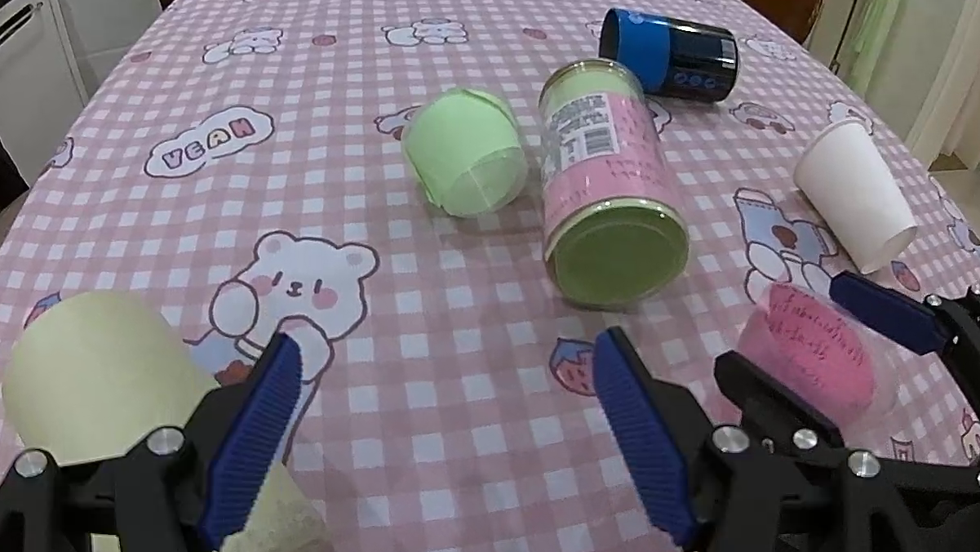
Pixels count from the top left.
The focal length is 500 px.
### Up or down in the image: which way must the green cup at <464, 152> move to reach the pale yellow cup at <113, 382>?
down

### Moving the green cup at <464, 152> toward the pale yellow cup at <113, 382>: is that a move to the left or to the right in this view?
left

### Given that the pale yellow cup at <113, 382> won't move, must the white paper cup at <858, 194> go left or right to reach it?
left

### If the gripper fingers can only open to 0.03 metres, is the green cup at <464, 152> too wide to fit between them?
yes

